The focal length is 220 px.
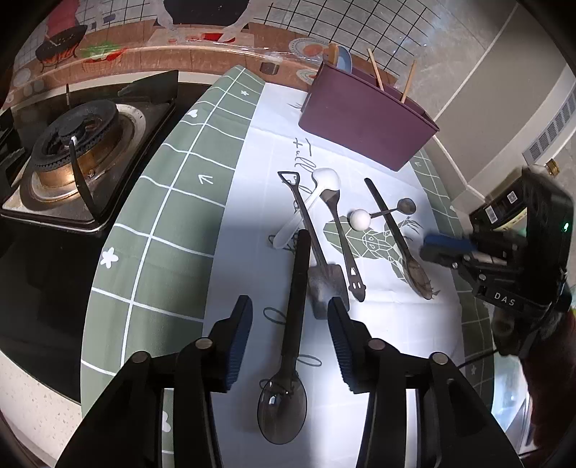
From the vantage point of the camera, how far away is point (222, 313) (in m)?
0.139

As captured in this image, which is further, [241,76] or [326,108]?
[241,76]

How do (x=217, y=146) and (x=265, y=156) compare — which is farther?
(x=265, y=156)

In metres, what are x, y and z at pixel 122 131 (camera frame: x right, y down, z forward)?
(-0.187, -0.126, 0.174)

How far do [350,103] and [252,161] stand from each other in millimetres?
148

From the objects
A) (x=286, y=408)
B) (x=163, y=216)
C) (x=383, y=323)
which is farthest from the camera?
(x=383, y=323)

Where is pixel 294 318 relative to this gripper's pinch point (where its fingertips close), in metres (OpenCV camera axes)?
(0.004, 0.020, 0.024)

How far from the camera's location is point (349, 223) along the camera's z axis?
222mm

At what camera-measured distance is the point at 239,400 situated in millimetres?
113

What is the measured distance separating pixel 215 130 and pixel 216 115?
1.20 inches

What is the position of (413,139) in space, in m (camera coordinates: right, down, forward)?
(0.180, -0.150, 0.258)

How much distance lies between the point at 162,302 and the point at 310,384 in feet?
0.377

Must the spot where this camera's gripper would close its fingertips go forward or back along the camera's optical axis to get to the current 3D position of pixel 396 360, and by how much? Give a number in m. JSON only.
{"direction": "back", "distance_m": 0.066}

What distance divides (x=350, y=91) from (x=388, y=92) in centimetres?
10.6

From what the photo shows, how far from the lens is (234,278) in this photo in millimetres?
154

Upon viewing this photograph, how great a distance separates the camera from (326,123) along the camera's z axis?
0.873 ft

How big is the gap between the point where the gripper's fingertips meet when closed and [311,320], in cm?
3.9

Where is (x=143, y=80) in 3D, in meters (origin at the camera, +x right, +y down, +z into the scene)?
(-0.164, -0.184, 0.157)

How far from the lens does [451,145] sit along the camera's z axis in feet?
1.161

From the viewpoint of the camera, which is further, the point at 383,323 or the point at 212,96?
the point at 212,96

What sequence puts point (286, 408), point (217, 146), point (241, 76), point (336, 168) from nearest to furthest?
point (286, 408) → point (217, 146) → point (336, 168) → point (241, 76)

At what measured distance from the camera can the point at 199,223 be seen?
16.0cm

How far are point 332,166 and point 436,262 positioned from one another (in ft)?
0.541

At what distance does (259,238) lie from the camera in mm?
177

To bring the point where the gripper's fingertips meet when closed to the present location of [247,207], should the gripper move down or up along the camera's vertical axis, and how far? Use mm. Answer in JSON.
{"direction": "up", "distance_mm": 65}

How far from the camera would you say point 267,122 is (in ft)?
0.849

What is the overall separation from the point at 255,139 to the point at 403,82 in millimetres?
363
